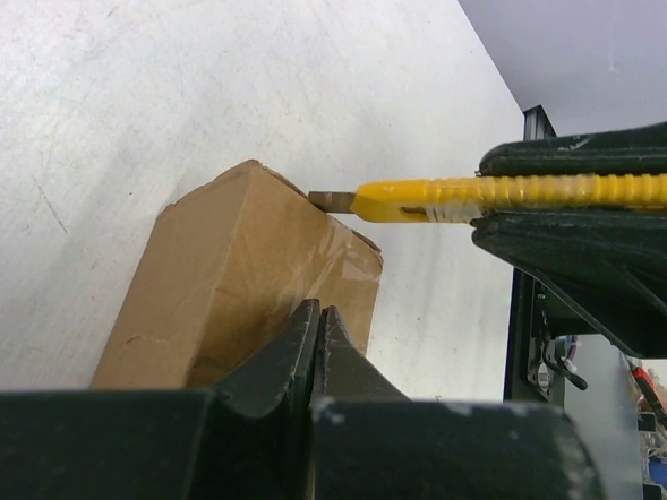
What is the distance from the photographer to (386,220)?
147 mm

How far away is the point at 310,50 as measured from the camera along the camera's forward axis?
0.956ft

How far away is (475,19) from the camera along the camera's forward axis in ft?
1.799

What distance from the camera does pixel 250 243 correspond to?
0.136m

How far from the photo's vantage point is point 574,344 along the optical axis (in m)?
0.552

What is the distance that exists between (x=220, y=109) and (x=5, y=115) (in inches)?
3.74

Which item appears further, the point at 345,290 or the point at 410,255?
the point at 410,255

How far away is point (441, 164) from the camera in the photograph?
1.292 ft

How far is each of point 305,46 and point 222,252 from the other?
205 millimetres

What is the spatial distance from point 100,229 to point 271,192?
0.078 m

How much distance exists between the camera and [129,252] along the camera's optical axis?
0.181 m

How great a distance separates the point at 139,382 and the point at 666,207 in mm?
157

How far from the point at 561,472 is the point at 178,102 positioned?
220mm

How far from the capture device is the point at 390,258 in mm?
312

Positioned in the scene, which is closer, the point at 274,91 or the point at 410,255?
the point at 274,91

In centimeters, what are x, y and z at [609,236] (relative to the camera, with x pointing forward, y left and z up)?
(11.6, -7.3, 0.3)

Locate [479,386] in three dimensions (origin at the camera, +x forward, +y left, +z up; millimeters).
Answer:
(371, -123, -115)

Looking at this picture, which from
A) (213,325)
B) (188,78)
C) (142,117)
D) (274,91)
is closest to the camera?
(213,325)

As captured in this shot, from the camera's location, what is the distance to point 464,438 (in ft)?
0.101

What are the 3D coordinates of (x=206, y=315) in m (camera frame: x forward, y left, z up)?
(0.123, 0.035, -0.018)

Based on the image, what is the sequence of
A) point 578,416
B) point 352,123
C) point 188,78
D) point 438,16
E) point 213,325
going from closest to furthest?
1. point 213,325
2. point 188,78
3. point 352,123
4. point 438,16
5. point 578,416

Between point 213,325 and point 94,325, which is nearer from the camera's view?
point 213,325

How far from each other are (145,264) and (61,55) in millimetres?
89
